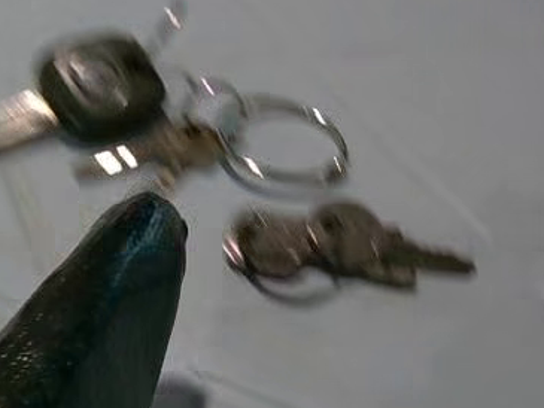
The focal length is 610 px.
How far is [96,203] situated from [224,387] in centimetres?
6.1

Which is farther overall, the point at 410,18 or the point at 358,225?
the point at 410,18

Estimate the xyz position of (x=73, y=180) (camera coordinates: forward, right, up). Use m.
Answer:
(0.162, -0.051, 0.006)

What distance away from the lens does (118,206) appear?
9.5 centimetres

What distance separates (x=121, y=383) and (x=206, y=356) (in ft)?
0.183

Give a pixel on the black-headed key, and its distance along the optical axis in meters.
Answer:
(96, 90), 0.176 meters

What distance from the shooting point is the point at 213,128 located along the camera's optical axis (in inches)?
7.25

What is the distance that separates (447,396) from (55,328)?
0.092 m

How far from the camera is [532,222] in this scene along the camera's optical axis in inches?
6.79

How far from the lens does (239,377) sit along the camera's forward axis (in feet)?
0.416

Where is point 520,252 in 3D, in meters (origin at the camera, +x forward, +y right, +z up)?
(0.162, 0.069, -0.014)

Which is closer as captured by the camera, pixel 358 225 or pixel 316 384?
pixel 316 384

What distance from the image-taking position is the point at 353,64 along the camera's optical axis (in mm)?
224

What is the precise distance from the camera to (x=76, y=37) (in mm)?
209

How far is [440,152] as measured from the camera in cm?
19.1

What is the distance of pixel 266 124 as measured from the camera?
189 millimetres

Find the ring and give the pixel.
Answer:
(279, 146)

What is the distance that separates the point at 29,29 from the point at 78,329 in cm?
17.0

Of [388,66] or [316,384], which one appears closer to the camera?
[316,384]
